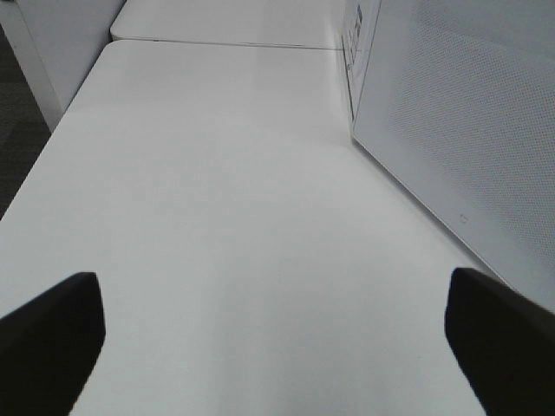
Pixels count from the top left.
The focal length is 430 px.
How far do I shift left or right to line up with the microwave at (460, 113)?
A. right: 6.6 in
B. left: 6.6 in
A.
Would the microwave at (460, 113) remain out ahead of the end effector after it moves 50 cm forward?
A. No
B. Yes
A.
